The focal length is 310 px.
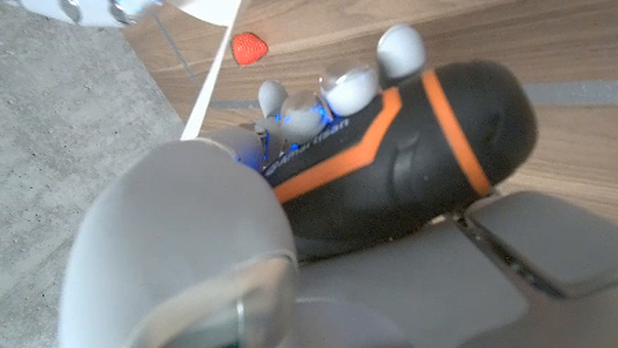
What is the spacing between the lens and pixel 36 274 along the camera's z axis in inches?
26.41

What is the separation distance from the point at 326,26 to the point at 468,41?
147 millimetres

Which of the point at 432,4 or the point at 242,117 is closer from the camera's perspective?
the point at 432,4

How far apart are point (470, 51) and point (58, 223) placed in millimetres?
857

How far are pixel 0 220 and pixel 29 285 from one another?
151 millimetres

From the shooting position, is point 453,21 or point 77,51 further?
point 77,51

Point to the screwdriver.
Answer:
[403,157]

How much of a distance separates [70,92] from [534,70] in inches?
32.90

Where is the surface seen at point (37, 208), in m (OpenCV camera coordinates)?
(-0.606, 0.070, 0.654)

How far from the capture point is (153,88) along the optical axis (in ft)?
2.568

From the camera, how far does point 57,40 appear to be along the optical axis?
0.632 metres

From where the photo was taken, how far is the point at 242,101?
56.2 cm

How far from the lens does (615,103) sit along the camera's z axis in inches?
9.22

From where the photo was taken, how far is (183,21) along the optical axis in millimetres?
514

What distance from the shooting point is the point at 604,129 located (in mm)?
250

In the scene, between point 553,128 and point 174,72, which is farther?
point 174,72

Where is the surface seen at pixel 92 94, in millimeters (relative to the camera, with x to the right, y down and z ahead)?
(-512, -174, 693)

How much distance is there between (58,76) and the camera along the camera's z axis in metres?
0.643
